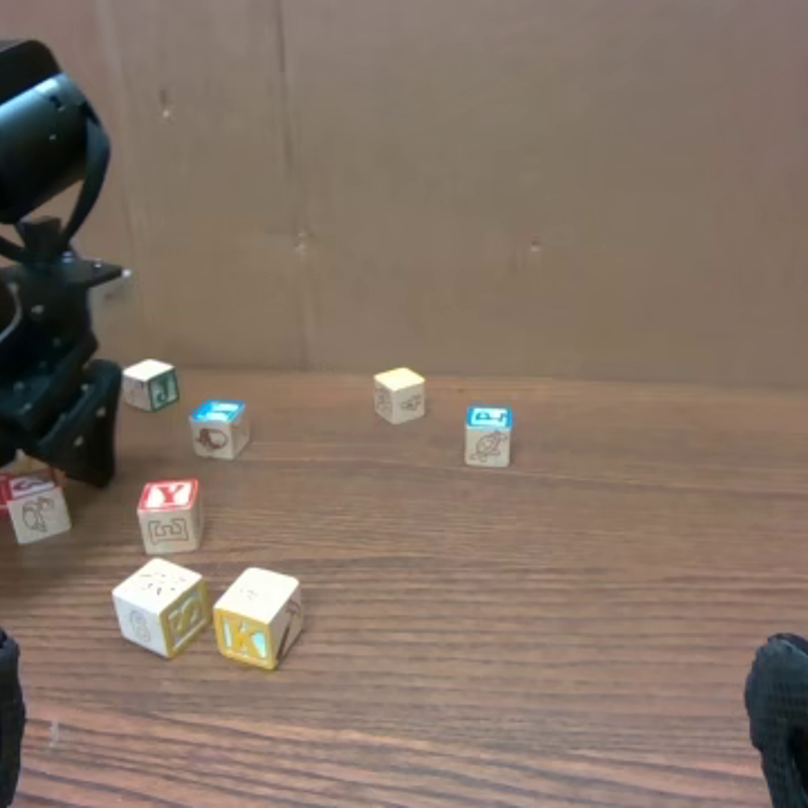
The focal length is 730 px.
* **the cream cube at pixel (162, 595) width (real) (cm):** 4
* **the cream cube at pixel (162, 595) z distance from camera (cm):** 34
